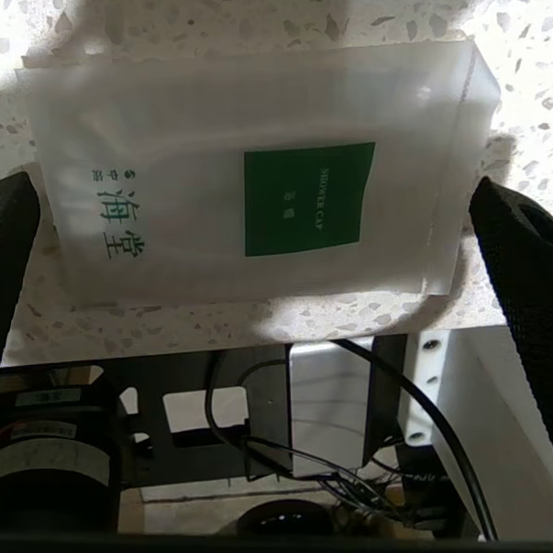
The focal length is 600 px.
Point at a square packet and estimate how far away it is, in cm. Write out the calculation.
Pixel: (261, 185)
Endpoints: (47, 193), (477, 165)
Apparent size = sqrt((477 - 47)**2 + (193 - 165)**2) = 431 px
Physical size ~ 9.8 cm
Distance from the camera = focal length * physical size / apparent size = 600 * 9.8 / 431 = 13.6 cm
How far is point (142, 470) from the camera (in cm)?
43.6
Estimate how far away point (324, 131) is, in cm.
12.5
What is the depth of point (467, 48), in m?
0.119
